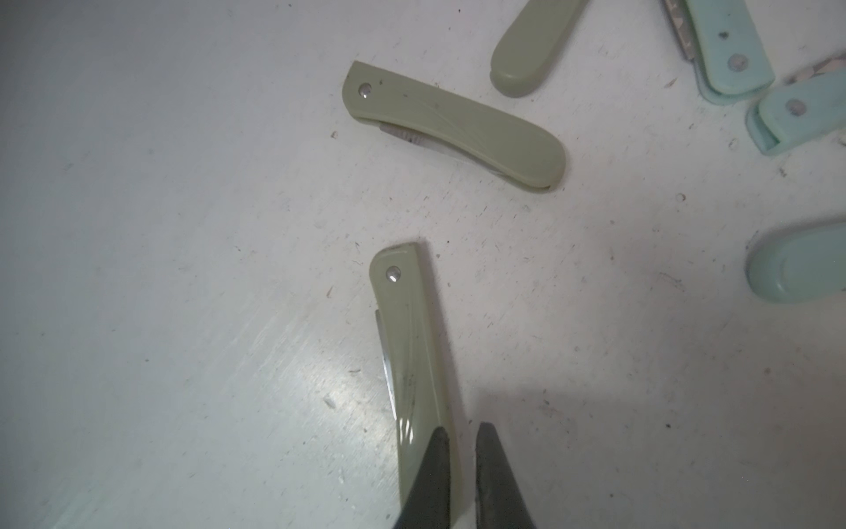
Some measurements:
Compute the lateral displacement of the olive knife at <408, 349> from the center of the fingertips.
Relative to the jaws, the side-to-side position of the olive knife at <408, 349> is 1.4 centimetres left.
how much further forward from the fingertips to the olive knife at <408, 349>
Along where the gripper points, the separation between its tips and the olive knife at <408, 349> is 2.2 centimetres.
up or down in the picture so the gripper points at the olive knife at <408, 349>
To be aimed dead at the olive knife at <408, 349>, I should move in my camera view up.
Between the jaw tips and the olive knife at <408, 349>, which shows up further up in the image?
The olive knife at <408, 349> is further up in the image.
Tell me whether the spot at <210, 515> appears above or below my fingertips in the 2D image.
The spot at <210, 515> appears below the fingertips in the 2D image.
